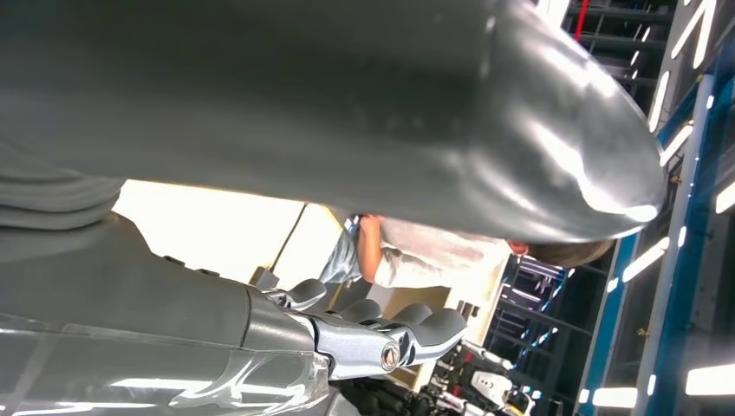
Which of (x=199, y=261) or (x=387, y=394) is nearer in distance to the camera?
(x=199, y=261)

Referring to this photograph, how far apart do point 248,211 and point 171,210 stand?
0.386 ft

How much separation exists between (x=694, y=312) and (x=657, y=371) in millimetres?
606

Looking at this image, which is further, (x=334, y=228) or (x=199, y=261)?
(x=334, y=228)

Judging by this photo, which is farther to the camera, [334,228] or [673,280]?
[673,280]

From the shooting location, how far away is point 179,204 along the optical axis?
400 mm

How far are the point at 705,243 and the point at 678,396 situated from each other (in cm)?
135.6

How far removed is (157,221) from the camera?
0.381 m

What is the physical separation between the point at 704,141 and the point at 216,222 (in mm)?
4585

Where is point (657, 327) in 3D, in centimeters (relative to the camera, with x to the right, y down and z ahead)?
(260.6, 102.3, 330.7)

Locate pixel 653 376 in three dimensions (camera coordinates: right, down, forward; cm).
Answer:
(249.7, 142.6, 321.8)

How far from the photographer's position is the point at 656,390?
3209 millimetres

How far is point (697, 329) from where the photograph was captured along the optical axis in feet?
10.249

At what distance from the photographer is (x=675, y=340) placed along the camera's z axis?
128.44 inches

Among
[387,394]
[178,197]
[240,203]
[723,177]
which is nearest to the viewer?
[178,197]

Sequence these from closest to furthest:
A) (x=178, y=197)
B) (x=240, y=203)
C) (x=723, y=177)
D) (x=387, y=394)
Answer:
(x=178, y=197), (x=240, y=203), (x=387, y=394), (x=723, y=177)

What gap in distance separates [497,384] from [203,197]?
4031 millimetres

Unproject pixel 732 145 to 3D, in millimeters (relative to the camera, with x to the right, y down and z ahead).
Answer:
(3160, -585, 3194)

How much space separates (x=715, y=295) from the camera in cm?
302.0

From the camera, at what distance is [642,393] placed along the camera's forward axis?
3.233 metres

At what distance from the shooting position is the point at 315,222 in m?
0.658

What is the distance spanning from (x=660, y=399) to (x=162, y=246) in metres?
4.188

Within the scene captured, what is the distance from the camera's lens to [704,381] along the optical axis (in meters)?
2.625
